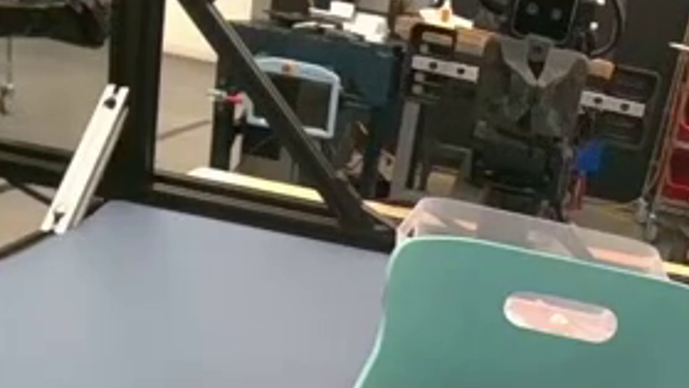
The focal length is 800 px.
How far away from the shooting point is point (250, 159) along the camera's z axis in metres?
2.840

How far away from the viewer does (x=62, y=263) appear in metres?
0.617

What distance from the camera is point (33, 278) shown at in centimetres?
58.7

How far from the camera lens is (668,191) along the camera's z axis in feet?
12.313

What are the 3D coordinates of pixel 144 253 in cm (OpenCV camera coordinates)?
(-15.1, 4.8, 65.5)

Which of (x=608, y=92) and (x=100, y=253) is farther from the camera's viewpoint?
(x=100, y=253)

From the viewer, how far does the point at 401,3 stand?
275.0 cm

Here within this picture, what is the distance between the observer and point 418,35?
0.658 metres

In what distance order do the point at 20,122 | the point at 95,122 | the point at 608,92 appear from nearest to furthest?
the point at 608,92 → the point at 95,122 → the point at 20,122

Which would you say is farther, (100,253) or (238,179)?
(238,179)

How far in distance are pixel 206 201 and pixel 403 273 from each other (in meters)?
0.423

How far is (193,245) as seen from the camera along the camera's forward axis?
2.259ft

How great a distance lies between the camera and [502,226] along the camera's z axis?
67.2 centimetres

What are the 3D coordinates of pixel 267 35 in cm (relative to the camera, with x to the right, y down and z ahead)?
(-23.7, -51.5, 282.2)

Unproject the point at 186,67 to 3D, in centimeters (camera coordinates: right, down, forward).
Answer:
(-72.6, -58.5, 410.8)

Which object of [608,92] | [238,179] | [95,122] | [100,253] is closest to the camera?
[608,92]

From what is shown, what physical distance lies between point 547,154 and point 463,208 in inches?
3.94

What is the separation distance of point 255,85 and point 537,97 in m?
0.316

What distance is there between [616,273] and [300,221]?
1.351 ft

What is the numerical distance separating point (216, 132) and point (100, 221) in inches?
87.22

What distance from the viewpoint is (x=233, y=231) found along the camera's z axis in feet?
2.417

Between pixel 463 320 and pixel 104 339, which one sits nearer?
pixel 463 320

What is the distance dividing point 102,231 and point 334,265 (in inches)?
7.36
